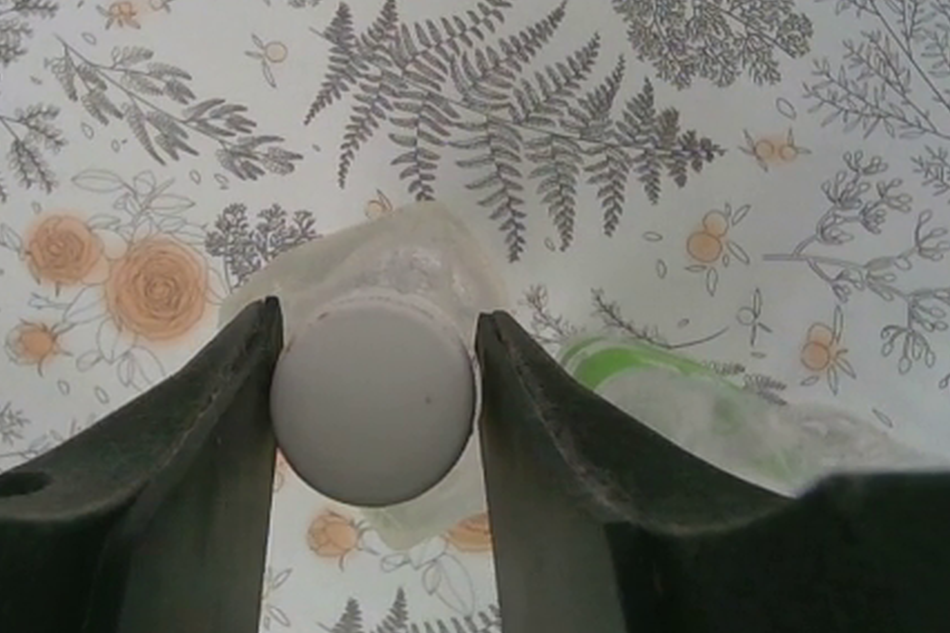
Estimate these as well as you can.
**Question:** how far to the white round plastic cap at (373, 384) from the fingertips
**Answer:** Estimated at 2.6 centimetres.

